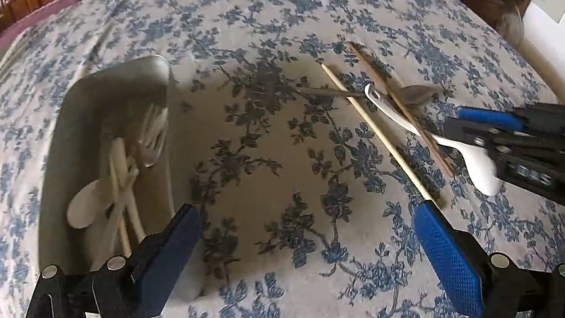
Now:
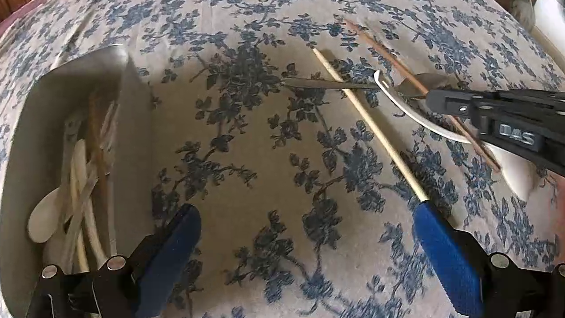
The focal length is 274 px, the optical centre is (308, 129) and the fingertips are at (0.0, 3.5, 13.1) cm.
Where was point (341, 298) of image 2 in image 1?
[355, 262]
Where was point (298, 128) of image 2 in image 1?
[313, 128]
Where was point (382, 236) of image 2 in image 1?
[385, 212]
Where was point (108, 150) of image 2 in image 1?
[147, 146]
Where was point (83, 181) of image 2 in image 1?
[123, 173]
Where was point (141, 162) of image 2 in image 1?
[179, 156]
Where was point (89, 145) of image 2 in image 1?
[127, 142]
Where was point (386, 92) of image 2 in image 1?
[383, 100]
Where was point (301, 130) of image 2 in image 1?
[316, 130]
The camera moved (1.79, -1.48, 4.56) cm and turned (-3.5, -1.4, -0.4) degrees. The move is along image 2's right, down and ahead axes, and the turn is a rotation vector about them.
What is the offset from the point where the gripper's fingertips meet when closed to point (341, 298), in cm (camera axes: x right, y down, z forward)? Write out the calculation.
In image 1: (355, 262)
Lens distortion: too large to triangulate
Estimated depth ≈ 13.9 cm
Right of the camera ≈ 2.0 cm
Down from the camera ≈ 10.1 cm
From the fingertips = (right, down, depth) − fingertips = (2.0, 10.1, 13.9) − (0.0, 3.5, 13.1) = (2.0, 6.6, 0.8) cm
Would the fingertips close on that exact spot? no
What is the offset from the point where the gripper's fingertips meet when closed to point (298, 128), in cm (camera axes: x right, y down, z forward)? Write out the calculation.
In image 1: (313, 128)
Lens distortion: small
Without the rotation = (313, 128) rotated by (3.5, 1.4, 0.4) degrees = (320, 111)
Parallax in x = 320 − 298 = 22 px
Pixels from centre = 320 − 308 = 12 px
Depth = (focal length × move right − pixels from centre × move ahead) / parallax = (274 × 1.79 − 12 × 4.56) / 22 = (490.46 − 54.72) / 22 = 435.74 / 22 = 19.8 cm
Right of the camera = (x − centre x) × depth / focal length = (298 − 308) × 19.8 / 274 = -0.7 cm
Down from the camera = (y − centre y) × depth / focal length = (128 − 129) × 19.8 / 274 = -0.1 cm
From the fingertips = (right, down, depth) − fingertips = (-0.7, -0.1, 19.8) − (0.0, 3.5, 13.1) = (-0.7, -3.6, 6.7) cm
Would the fingertips close on that exact spot? no
